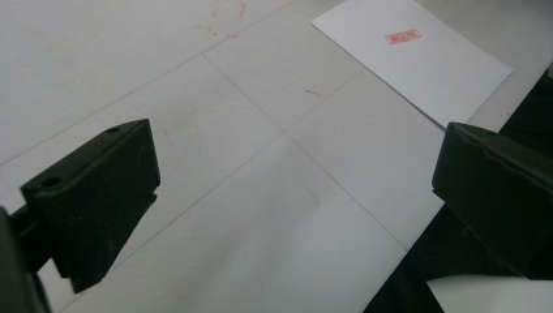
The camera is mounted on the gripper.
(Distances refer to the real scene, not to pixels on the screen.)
Measured point to point, the point at (312, 38) and the point at (384, 95) are 7.7 cm apart.
From the point at (372, 39) to the point at (80, 82) it is 23.0 cm.
Between the point at (74, 110) and the point at (296, 73), the distance is 15.6 cm.
Of the point at (372, 39) and the point at (74, 110), the one farther from the camera is the point at (372, 39).
